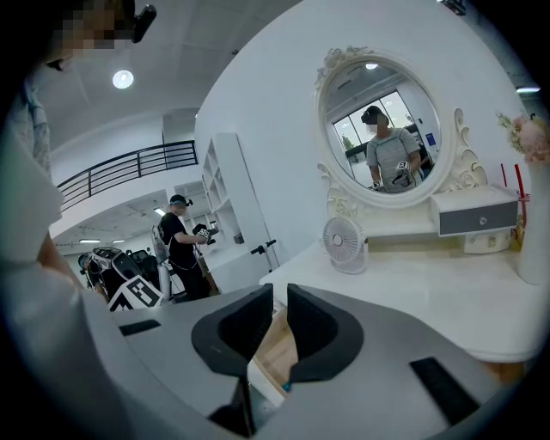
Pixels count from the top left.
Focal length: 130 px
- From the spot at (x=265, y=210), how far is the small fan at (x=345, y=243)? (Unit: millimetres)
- About 877 mm, straight-line.
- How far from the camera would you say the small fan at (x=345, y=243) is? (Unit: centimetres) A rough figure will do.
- 37 cm from the camera.
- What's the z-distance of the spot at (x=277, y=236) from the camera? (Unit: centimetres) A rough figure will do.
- Roughly 114 cm from the viewpoint.
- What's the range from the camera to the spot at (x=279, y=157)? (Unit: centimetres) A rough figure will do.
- About 80 cm.
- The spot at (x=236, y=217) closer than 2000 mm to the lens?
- Yes.
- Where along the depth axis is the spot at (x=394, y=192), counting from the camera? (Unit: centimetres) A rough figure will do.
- About 39 cm from the camera.
